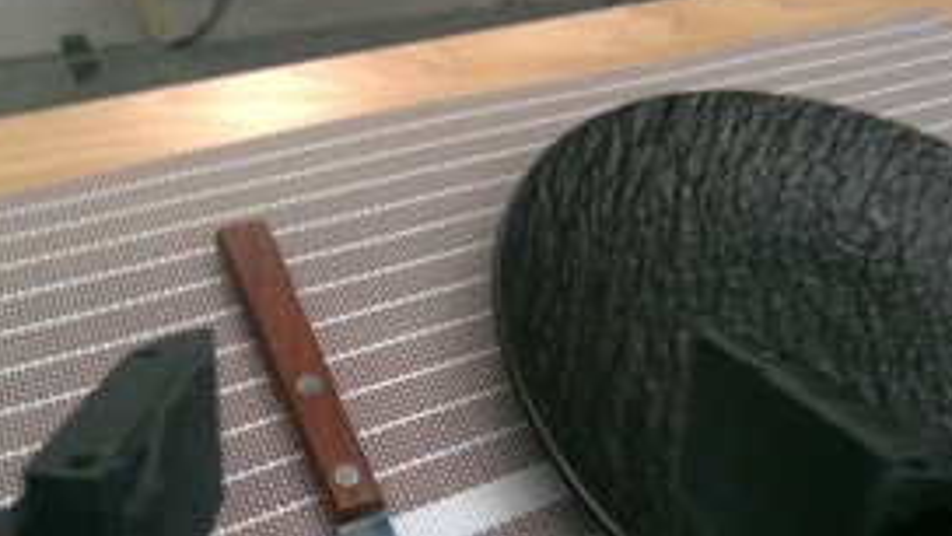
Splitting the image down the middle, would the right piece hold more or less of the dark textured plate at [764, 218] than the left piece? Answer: More
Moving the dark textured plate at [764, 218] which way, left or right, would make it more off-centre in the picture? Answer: Right
